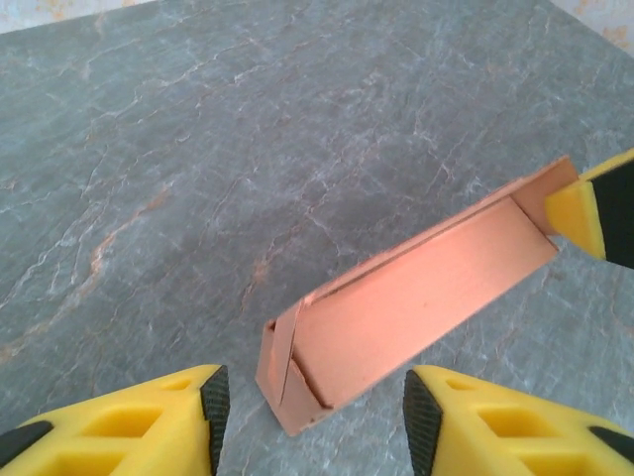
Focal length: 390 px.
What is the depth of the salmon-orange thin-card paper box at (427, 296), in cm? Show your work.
Physical size ≈ 4.3 cm
Edge pixels: (395, 248), (450, 329)
Size in pixels = √((450 − 395)² + (329 − 248)²) = 98 px
Depth = focal length × physical size / size in pixels = 390 × 4.3 / 98 = 17.1 cm
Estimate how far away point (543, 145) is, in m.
0.390
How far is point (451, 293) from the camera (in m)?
0.175
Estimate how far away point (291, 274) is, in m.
0.284
